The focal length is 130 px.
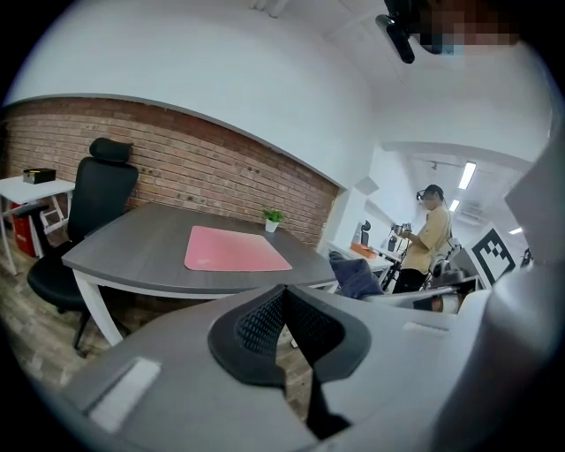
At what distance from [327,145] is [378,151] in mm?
764

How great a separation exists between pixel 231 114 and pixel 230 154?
29.5 cm

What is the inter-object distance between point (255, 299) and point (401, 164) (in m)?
3.538

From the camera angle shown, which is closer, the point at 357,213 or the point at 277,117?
the point at 277,117

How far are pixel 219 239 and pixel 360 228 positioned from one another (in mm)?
2149

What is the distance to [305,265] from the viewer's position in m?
0.683

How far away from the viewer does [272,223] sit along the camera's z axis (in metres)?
1.051

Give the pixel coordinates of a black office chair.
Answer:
(84, 222)

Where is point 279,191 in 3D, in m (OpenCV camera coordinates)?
(-0.040, -0.291, 1.233)

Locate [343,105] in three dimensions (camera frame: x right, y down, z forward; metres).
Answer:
(0.678, -1.315, 1.132)

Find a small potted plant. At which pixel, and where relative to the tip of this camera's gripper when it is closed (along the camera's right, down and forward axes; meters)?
(271, 220), offset (-0.106, -0.066, 0.948)

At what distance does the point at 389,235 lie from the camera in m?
3.167

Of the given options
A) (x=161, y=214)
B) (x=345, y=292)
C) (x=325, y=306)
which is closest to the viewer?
(x=325, y=306)

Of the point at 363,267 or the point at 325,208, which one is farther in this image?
the point at 325,208

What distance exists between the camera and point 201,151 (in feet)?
2.681

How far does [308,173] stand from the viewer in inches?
52.55

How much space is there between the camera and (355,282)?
0.439 ft

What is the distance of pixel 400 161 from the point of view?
2.111m

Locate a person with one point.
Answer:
(425, 237)

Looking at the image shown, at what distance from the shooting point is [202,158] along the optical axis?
837mm
